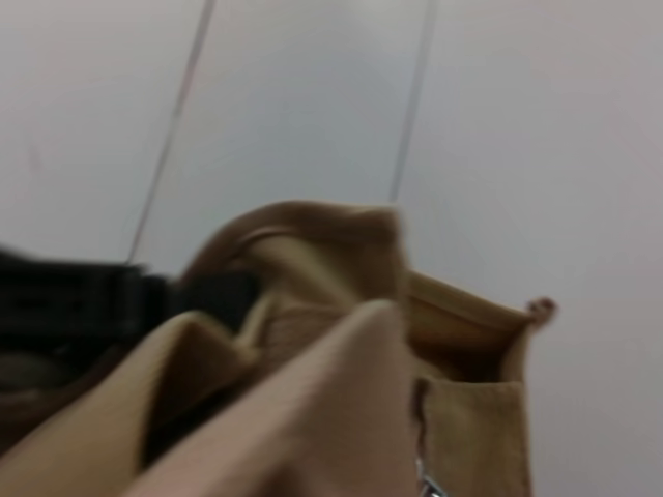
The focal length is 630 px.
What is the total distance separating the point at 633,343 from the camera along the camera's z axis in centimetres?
47.9

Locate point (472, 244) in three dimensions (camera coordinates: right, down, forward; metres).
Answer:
(0.126, -0.005, 0.591)

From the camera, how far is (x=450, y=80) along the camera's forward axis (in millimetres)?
676

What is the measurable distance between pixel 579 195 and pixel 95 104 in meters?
0.491

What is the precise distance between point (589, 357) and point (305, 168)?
346 mm

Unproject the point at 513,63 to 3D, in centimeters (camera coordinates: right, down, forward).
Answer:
(17.7, -18.9, 63.9)

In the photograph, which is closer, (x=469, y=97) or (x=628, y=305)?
(x=628, y=305)

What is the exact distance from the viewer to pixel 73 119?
2.161 feet

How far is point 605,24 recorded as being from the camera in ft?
1.944

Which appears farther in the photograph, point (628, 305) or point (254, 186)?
point (254, 186)

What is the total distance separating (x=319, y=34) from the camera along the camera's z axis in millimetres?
718

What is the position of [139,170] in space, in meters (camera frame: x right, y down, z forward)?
(-0.211, -0.084, 0.666)

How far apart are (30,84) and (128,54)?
0.341 ft

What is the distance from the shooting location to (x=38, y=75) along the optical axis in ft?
2.146

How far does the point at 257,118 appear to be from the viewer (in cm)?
69.3

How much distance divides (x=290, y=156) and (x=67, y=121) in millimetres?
232

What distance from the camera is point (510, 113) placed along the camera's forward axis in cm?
62.1

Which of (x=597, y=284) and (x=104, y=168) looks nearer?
(x=597, y=284)

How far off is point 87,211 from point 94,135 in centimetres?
8.2

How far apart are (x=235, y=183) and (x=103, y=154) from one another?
0.456 feet

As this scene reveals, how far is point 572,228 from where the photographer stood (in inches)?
21.35
